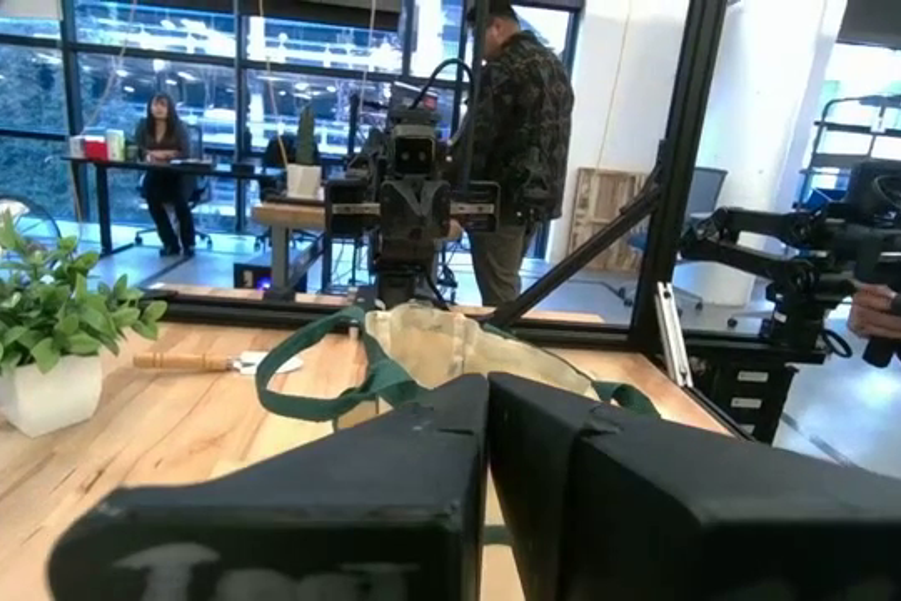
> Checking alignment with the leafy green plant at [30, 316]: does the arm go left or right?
Left, judging by the image.
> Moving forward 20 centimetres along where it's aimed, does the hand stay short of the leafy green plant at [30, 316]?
yes
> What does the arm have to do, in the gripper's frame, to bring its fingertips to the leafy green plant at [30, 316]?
It's 31.8 centimetres to the left, 9.0 centimetres down and 27.9 centimetres forward.
